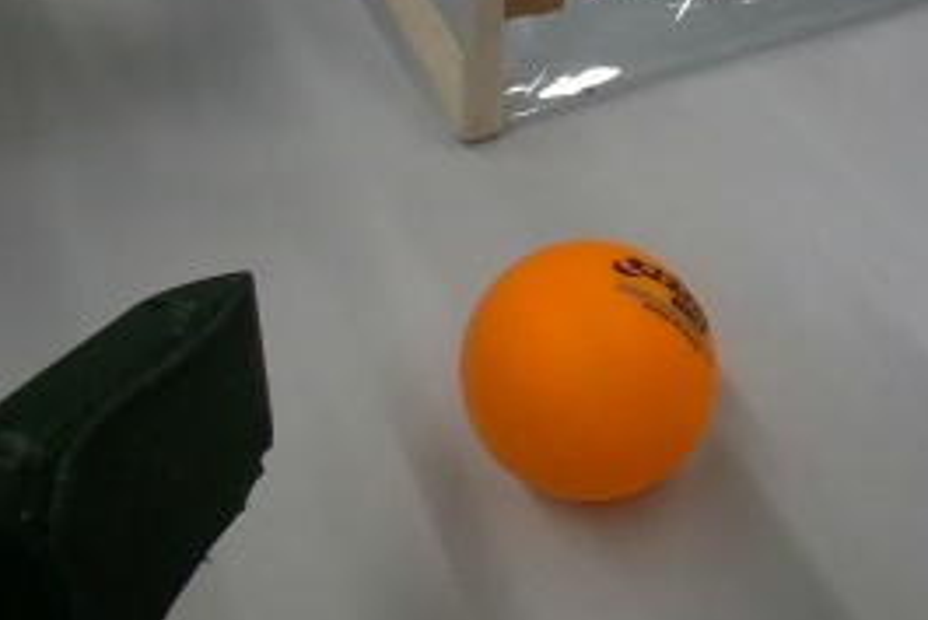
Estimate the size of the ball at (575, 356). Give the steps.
Actual span: about 3.8 cm
Edge pixels: (498, 279), (681, 462)
Apparent span = sqrt((681 - 498)^2 + (462 - 279)^2) = 259 px
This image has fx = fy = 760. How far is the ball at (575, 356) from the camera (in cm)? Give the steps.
Depth = focal length * actual span / apparent span = 760 * 3.8 / 259 = 11.2 cm
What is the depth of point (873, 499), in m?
0.127
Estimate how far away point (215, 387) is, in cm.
7.4
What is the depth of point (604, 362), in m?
0.102
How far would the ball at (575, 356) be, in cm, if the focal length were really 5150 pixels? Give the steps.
Depth = focal length * actual span / apparent span = 5150 * 3.8 / 259 = 75.6 cm
